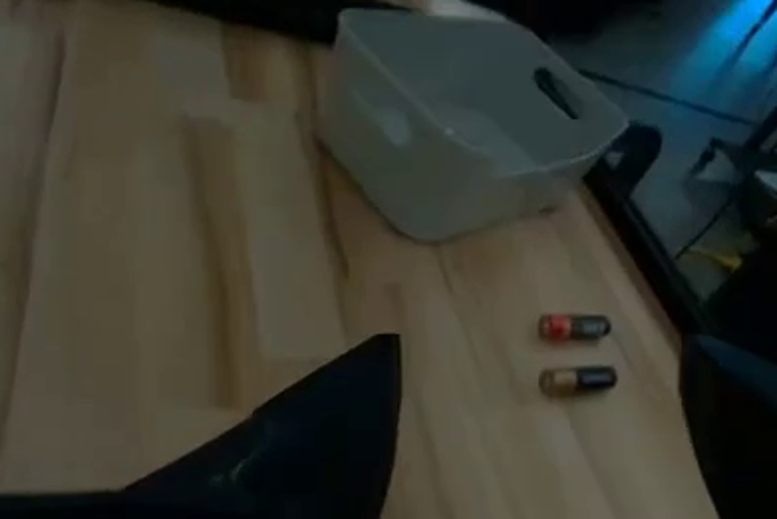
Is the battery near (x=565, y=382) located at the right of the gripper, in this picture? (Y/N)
Y.
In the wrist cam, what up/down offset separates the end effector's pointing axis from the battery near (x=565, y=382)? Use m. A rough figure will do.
Down 0.14 metres.
